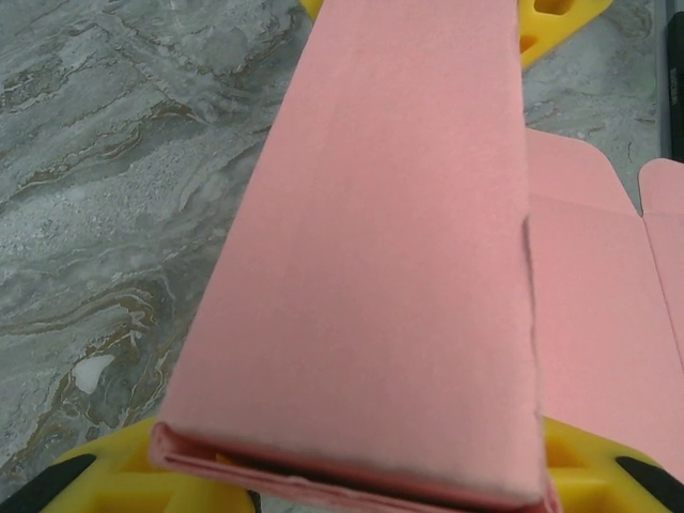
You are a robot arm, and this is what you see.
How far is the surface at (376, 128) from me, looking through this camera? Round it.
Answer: approximately 0.08 m
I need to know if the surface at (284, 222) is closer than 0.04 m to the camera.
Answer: no
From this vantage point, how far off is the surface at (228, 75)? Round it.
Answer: approximately 0.34 m
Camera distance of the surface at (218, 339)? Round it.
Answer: approximately 0.06 m
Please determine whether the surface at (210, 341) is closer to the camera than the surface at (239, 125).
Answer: yes
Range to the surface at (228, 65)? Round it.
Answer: approximately 0.35 m
